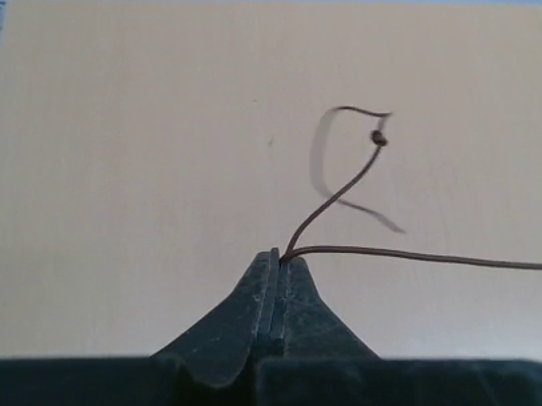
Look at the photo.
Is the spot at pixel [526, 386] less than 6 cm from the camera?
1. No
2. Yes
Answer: 2
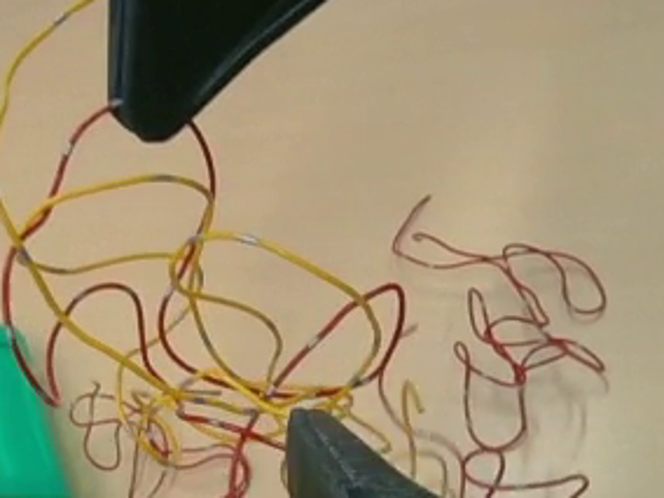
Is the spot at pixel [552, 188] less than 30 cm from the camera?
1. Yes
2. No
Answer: 2
